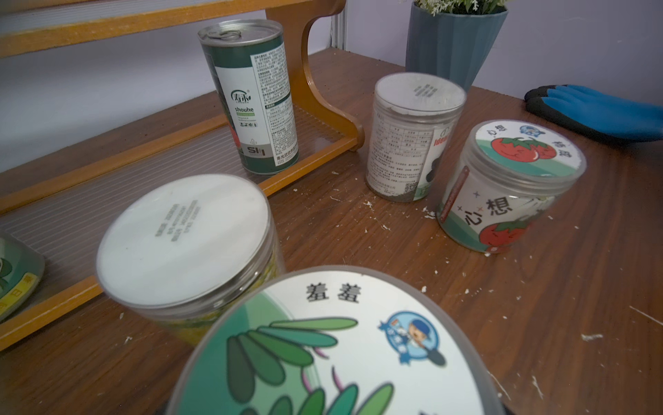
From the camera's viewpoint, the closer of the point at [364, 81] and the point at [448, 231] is the point at [448, 231].
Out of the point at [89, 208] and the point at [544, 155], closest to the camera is the point at [544, 155].
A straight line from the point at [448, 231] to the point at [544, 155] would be 9.3 cm long.
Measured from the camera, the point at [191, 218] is 12.5 cm away.
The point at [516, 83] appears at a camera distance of 45.0 cm.
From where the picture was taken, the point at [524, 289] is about 20.5 cm away.
